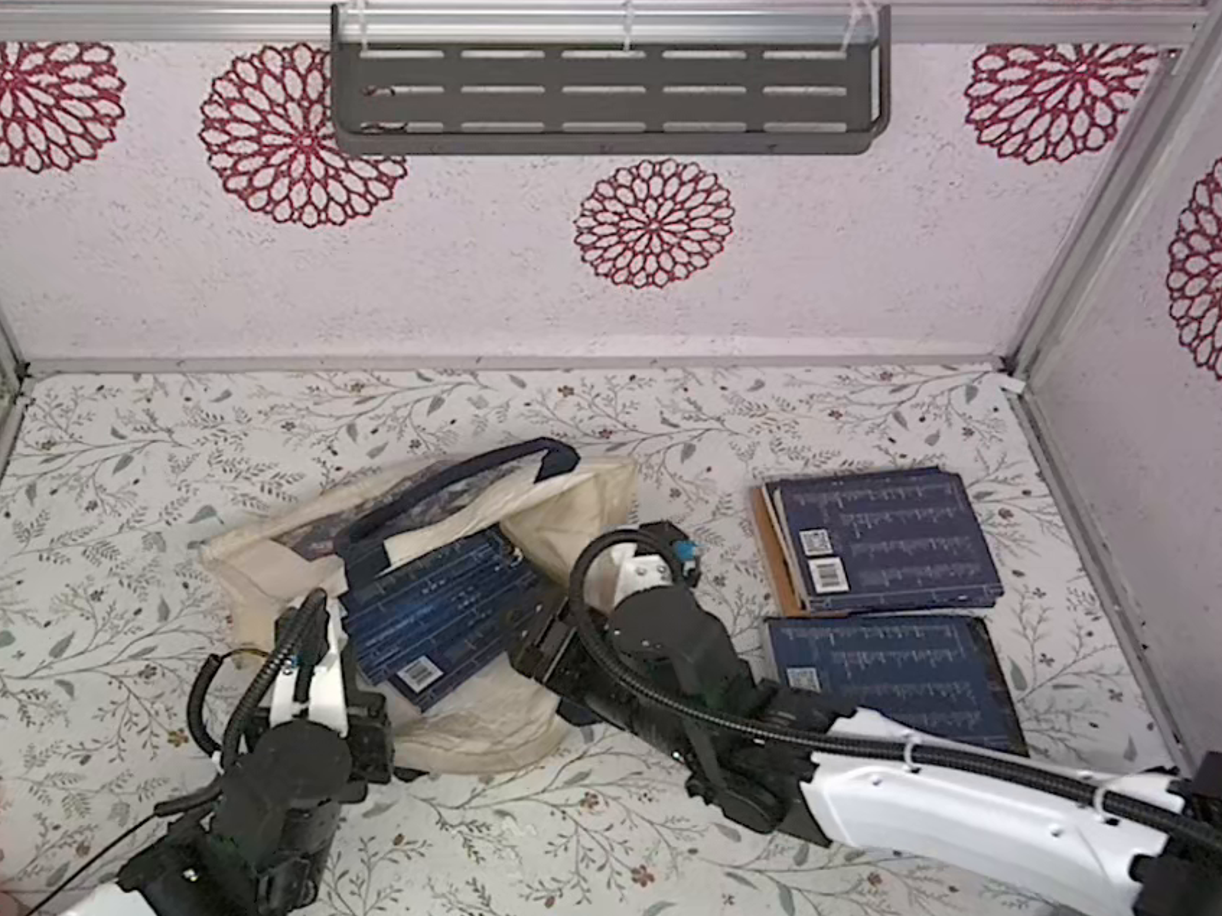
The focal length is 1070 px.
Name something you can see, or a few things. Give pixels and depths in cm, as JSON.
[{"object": "blue grid cover book", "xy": [911, 538], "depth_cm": 101.4}]
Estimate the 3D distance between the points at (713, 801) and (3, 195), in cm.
91.3
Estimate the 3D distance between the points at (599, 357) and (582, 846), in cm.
59.7
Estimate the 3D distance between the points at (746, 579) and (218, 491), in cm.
54.6
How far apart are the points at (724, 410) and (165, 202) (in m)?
0.64
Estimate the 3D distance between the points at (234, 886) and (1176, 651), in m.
0.92
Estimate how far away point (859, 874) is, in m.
0.87
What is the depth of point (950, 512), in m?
1.03
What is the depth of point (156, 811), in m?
0.69
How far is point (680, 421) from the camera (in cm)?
119.1
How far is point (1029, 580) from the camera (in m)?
1.05
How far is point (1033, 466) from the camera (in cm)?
114.8
